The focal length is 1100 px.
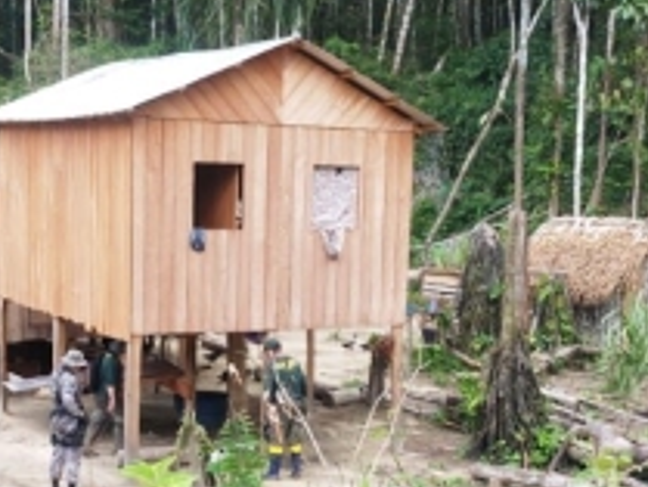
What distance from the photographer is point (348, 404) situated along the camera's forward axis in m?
14.8

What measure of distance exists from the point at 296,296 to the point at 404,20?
1890cm

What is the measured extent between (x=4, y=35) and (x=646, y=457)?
102ft

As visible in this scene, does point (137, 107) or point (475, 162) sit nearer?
point (137, 107)

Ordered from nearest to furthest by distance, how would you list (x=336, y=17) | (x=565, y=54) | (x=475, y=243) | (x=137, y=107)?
(x=137, y=107)
(x=475, y=243)
(x=565, y=54)
(x=336, y=17)

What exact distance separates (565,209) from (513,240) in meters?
13.5

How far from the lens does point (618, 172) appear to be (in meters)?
25.1

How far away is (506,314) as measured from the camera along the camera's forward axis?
11.2m

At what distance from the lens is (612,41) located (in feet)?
81.3

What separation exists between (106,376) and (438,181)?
16115 mm

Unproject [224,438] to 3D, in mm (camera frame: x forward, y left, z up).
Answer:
(10697, 963, -1877)

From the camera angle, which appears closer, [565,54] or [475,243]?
[475,243]

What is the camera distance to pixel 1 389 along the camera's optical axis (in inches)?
544

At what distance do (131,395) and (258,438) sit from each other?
1.43 meters

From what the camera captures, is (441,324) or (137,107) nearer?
(137,107)

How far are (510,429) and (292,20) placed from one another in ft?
40.4

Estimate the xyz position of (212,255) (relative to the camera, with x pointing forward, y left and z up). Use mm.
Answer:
(11375, 1160, -121)

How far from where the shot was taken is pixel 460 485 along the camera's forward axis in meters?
10.8

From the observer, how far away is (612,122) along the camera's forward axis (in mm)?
24644

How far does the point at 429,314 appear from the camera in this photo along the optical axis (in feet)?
57.4

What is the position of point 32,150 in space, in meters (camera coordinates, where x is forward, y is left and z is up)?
(13.04, 3.49, 1.12)

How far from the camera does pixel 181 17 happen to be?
2389 cm

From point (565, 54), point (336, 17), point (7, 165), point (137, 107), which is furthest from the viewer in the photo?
point (336, 17)
